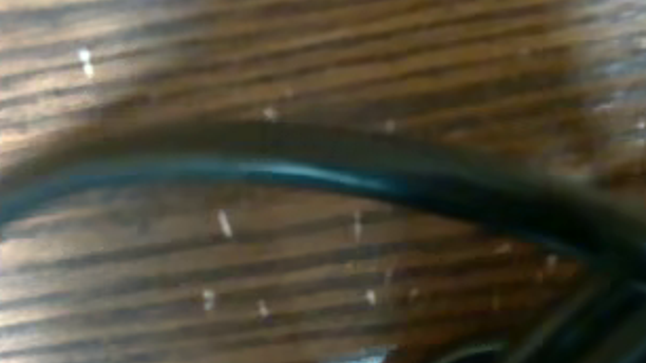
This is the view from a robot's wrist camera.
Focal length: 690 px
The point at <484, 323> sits 8 centimetres from the camera.
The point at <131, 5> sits 7 centimetres from the camera.
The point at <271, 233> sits 8 centimetres from the camera.
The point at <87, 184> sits 8 centimetres from the camera.
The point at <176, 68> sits 8 centimetres from the camera.
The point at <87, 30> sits 8 centimetres from the camera.
